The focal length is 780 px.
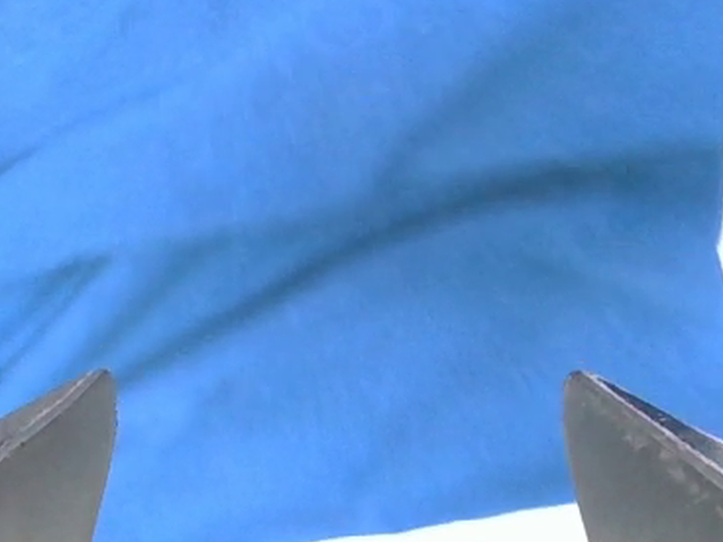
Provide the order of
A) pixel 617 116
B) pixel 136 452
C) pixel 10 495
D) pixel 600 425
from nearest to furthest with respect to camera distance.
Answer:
pixel 10 495 < pixel 600 425 < pixel 617 116 < pixel 136 452

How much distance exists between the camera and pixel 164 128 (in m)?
0.245

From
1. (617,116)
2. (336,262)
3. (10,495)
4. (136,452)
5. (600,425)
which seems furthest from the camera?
(136,452)

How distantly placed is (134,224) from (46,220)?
31mm

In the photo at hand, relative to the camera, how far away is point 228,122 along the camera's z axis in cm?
24.2

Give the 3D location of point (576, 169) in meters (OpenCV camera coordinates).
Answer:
(0.064, -0.030, 0.233)

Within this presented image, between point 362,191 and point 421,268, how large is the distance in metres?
0.031

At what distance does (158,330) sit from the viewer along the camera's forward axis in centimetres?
26.3

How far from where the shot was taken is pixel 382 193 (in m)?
0.242

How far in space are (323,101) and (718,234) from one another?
12.5 centimetres

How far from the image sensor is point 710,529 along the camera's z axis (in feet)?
0.296

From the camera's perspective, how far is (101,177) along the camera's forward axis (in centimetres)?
25.2

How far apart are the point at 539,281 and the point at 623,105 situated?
0.058 metres

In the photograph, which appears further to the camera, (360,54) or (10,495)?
(360,54)

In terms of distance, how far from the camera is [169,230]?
254 mm

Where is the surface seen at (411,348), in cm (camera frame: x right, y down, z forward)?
(1.6, 2.6, 25.4)

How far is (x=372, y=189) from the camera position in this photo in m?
0.242

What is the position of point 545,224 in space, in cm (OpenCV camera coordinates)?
(5.6, -1.4, 23.8)

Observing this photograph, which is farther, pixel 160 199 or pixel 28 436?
pixel 160 199

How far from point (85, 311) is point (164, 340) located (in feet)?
0.097

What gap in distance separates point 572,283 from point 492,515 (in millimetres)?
86

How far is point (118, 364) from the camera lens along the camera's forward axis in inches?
10.57

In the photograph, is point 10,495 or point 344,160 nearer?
point 10,495
